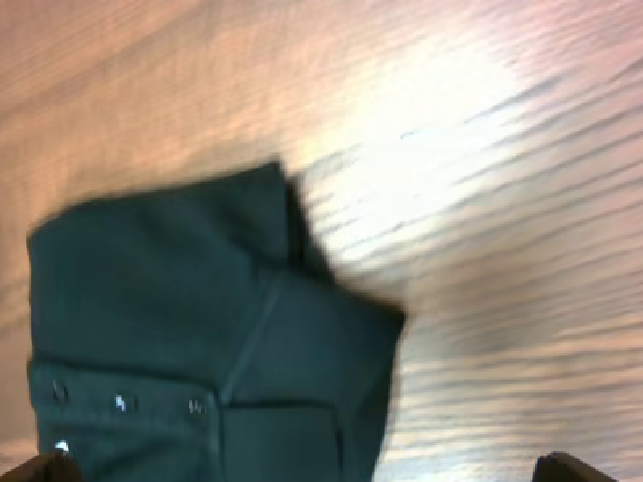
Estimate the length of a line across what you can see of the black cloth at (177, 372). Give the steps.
Actual size ≈ 19.4 cm
Edge pixels: (29, 372), (390, 372)
Size in pixels = 390 - 29 = 361 px
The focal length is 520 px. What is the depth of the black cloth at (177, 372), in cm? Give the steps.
Distance = focal length · actual size / size in pixels = 520 · 19.4 / 361 = 27.9 cm
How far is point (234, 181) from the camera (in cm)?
28.4
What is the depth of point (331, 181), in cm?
27.8
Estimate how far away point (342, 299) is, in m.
0.252
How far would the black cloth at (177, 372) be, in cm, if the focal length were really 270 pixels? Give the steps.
Distance = focal length · actual size / size in pixels = 270 · 19.4 / 361 = 14.5 cm
